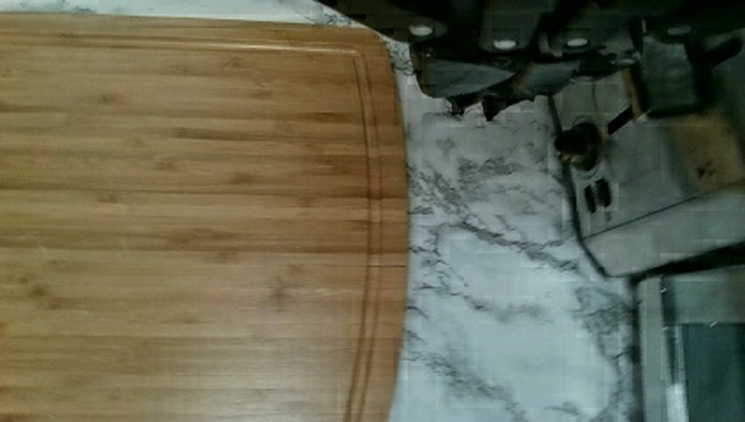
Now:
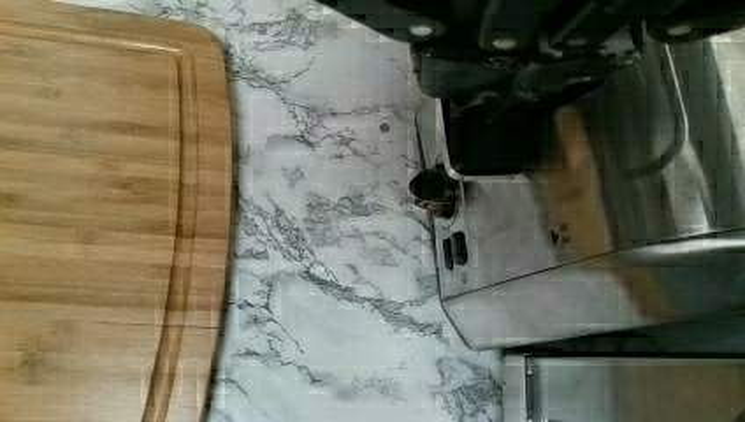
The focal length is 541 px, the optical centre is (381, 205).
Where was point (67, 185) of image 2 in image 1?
[286, 164]
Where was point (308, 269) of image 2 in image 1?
[465, 220]
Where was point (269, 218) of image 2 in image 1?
[430, 181]
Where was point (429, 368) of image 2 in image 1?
[570, 296]
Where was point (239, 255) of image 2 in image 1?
[411, 212]
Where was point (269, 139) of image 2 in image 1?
[424, 117]
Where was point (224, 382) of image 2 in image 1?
[409, 309]
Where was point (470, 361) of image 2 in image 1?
[603, 290]
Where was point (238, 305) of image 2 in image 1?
[413, 250]
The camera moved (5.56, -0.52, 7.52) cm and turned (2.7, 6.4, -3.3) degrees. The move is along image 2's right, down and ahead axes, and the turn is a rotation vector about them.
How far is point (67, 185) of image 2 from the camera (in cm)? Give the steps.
Same point in image 1: (286, 164)
Lens distortion: small
With the camera's turn undone = (286, 164) rotated by (-2.7, -6.4, 3.3) degrees = (224, 182)
Disparity in x = 224 - 67 = 157 px
Pixels from centre = 224 - 381 = -157 px
Depth = (focal length * move right - pixels from centre * move ahead) / disparity = (541 * 5.56 - (-157) * 7.52) / 157 = (3007.96 - (-1180.64)) / 157 = 4188.6 / 157 = 26.7 cm
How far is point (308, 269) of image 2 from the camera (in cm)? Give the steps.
Same point in image 1: (465, 220)
Lens distortion: small
With the camera's turn undone = (465, 220) rotated by (-2.7, -6.4, 3.3) degrees = (402, 248)
Disparity in x = 402 - 308 = 94 px
Pixels from centre = 402 - 381 = 21 px
Depth = (focal length * move right - pixels from centre * move ahead) / disparity = (541 * 5.56 - 21 * 7.52) / 94 = (3007.96 - 157.92) / 94 = 2850.04 / 94 = 30.3 cm
